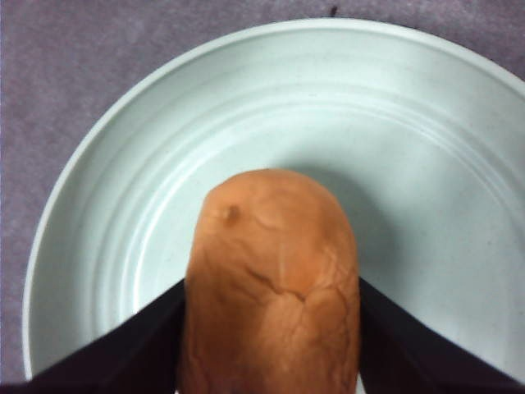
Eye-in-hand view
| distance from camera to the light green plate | 13.0 cm |
